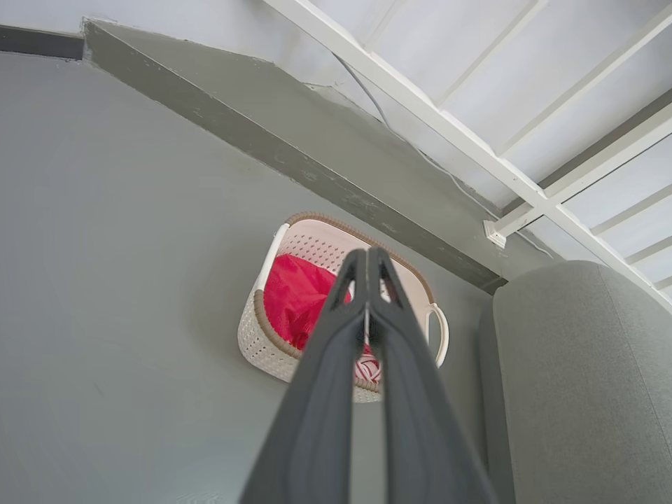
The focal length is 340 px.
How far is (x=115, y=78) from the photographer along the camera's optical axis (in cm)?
60.8

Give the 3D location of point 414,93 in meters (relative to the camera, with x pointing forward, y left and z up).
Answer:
(0.672, -0.160, 0.323)

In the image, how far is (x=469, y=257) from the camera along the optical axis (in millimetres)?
821

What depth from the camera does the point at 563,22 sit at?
0.731m

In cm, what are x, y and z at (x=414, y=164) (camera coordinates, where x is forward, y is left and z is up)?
(91.9, -21.4, 24.2)

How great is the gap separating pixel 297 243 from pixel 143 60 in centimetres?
41.7

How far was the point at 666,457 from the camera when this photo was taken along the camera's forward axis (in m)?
0.375

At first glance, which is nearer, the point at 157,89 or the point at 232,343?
the point at 232,343

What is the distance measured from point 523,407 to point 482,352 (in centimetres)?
16.9

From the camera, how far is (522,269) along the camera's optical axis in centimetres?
94.3

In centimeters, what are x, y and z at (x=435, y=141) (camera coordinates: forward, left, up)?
(98.2, -29.4, 32.9)

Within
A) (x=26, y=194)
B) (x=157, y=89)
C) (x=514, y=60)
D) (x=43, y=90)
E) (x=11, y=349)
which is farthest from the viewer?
(x=514, y=60)

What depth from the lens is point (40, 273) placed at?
1.351ft

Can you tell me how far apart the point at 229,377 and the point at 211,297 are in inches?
4.57

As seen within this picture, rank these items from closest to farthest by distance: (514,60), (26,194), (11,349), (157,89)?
(11,349)
(26,194)
(157,89)
(514,60)

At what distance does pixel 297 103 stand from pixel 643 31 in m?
0.669

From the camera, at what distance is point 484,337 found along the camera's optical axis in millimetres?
706

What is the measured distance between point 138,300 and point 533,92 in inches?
39.84

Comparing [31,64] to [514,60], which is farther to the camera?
[514,60]

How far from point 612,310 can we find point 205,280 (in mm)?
638

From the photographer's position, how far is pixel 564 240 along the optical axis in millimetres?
1129

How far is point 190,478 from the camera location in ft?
1.283

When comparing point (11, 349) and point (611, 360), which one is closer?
point (11, 349)
